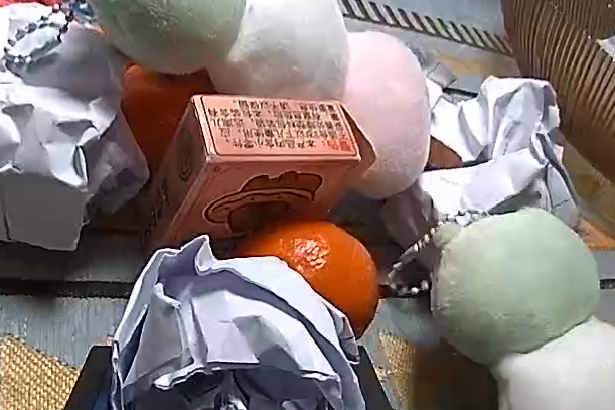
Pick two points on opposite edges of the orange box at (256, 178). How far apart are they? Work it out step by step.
Actual span ≈ 3.2 cm
Endpoints: (246, 97), (262, 226)
Span in the image = √((262 − 246)² + (226 − 97)²) = 130 px
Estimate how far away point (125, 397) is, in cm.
10.1
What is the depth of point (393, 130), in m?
0.17
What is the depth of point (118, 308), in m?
0.16
